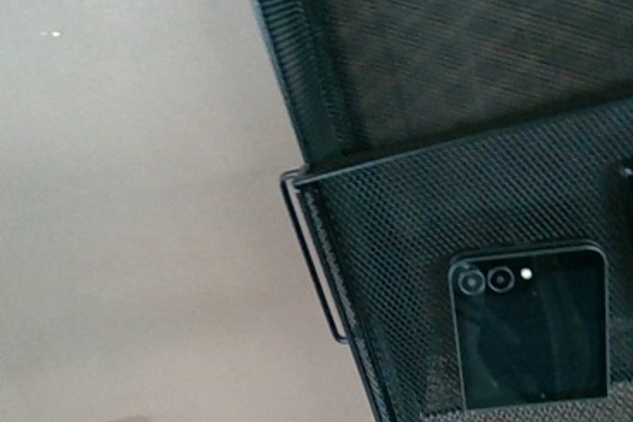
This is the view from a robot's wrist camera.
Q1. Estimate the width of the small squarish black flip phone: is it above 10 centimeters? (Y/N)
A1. N

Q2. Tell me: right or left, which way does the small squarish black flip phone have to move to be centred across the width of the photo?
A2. left

